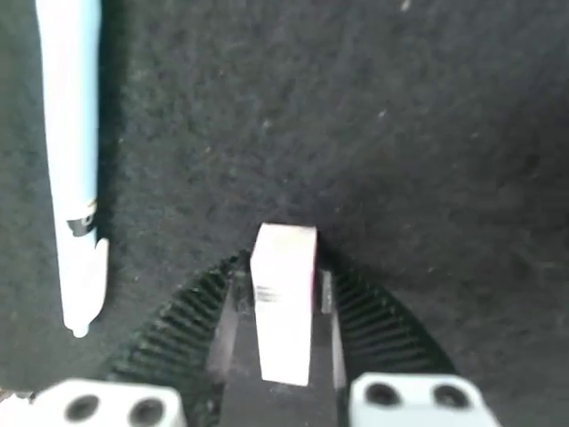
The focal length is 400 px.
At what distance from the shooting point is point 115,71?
99mm

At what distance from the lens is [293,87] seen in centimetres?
9.1

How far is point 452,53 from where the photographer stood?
0.264 feet

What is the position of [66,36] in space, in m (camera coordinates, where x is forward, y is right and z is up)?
(0.088, -0.046, 0.037)

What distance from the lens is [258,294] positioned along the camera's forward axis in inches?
4.82

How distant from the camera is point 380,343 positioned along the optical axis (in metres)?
0.09

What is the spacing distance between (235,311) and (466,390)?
64 mm

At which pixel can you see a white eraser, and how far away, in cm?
(282,298), 12.1 cm

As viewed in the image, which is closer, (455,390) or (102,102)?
(455,390)

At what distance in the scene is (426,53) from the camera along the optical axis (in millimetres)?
81

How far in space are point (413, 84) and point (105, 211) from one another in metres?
0.10

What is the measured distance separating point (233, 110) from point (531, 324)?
0.344 ft

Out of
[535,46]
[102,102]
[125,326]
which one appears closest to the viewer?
[535,46]

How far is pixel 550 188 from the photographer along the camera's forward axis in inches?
3.66

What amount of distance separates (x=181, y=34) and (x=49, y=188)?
2.80 inches

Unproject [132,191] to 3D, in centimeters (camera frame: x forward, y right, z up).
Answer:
(12.1, -4.4, 0.5)

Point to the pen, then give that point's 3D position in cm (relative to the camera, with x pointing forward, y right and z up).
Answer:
(73, 160), at (10.9, -5.5, 1.3)

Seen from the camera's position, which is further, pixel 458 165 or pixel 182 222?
pixel 182 222

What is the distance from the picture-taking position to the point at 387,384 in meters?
0.08
